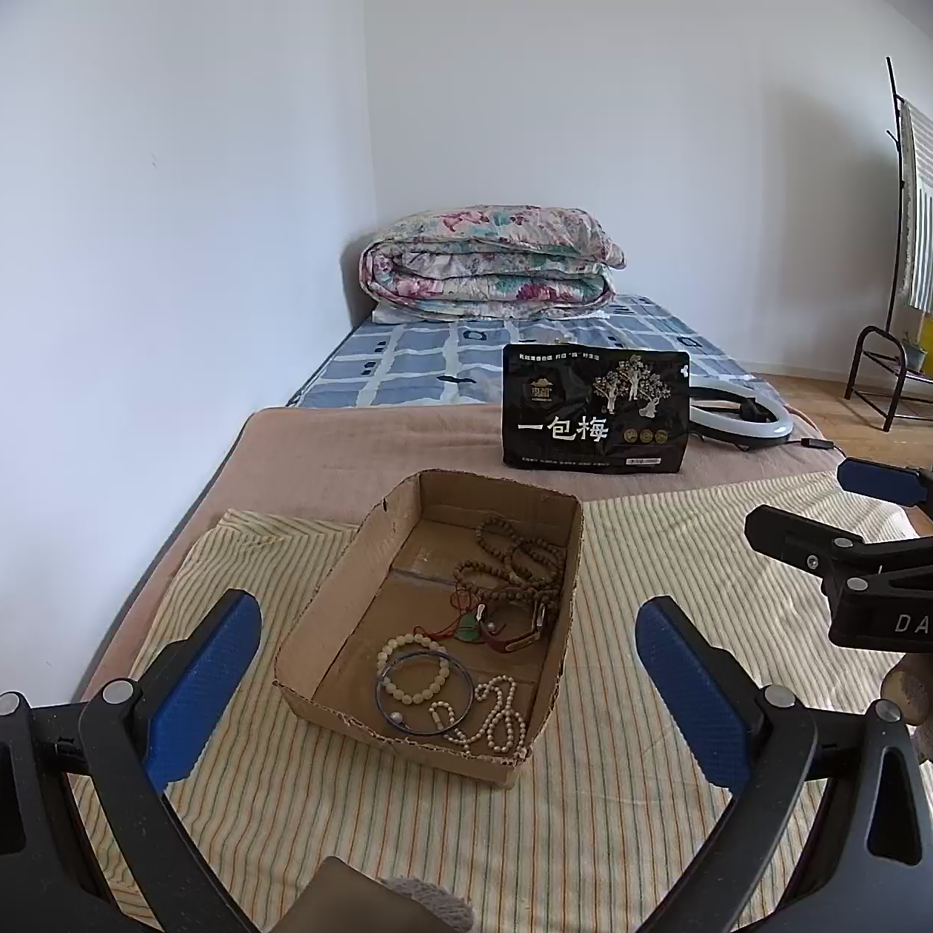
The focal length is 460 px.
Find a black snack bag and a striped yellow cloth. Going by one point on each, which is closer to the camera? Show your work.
Black snack bag: pixel (580, 409), depth ≈ 53.1 cm
Striped yellow cloth: pixel (567, 834), depth ≈ 20.8 cm
Compare the depths: 20.8 < 53.1
Answer: striped yellow cloth
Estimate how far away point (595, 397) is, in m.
0.526
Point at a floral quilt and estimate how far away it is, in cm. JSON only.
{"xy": [472, 262], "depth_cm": 116.4}
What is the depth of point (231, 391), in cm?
63.2
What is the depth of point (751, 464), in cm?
53.6
